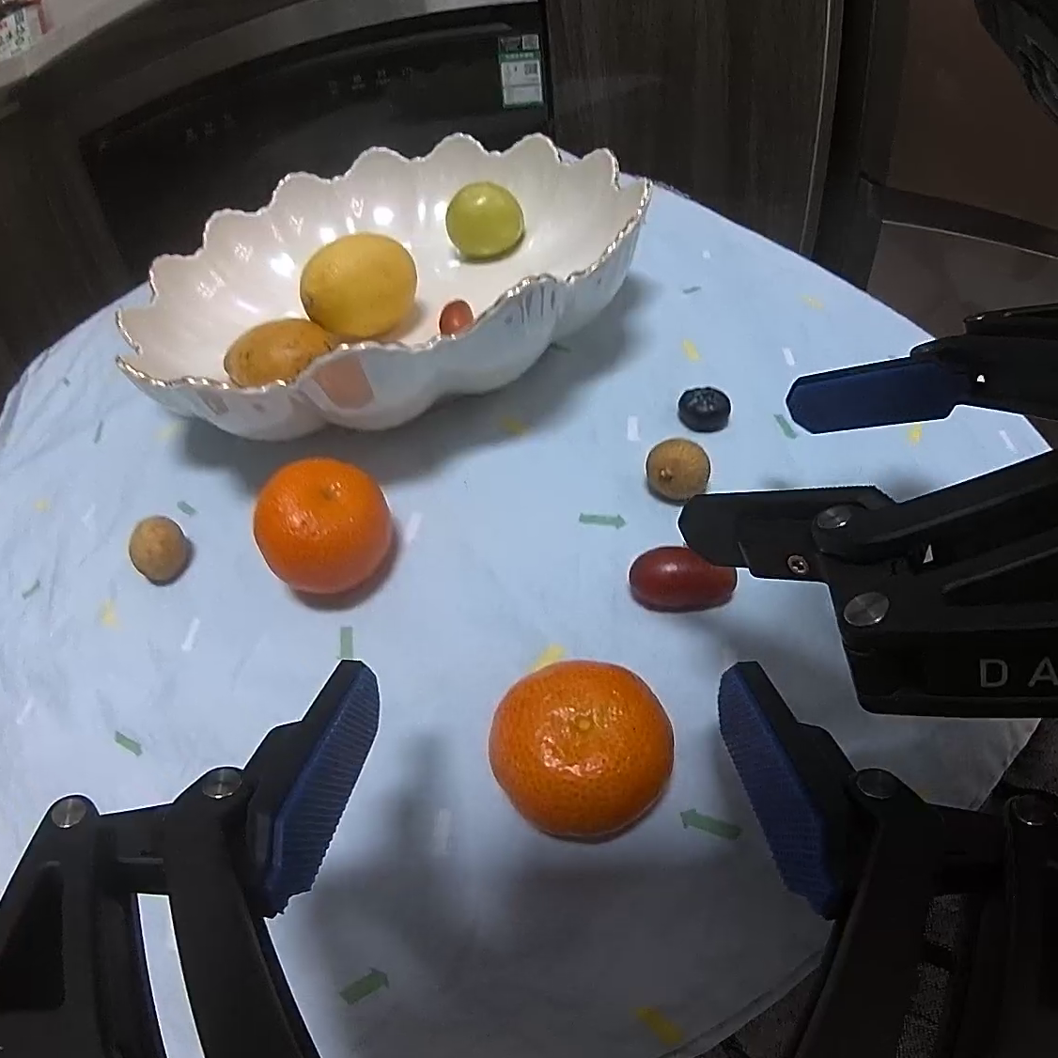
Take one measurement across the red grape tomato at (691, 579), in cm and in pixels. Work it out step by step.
Physical span ≈ 3.4 cm
Opposite edges: (628, 579), (737, 579)
Apparent span = 737 - 628 = 109 px
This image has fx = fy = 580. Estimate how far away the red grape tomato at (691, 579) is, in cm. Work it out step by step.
Depth = focal length * physical span / apparent span = 580 * 3.4 / 109 = 18.1 cm
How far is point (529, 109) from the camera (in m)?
0.507
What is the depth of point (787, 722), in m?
0.090
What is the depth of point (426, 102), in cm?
49.2
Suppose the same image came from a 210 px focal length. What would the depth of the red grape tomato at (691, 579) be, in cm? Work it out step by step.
Depth = focal length * physical span / apparent span = 210 * 3.4 / 109 = 6.6 cm
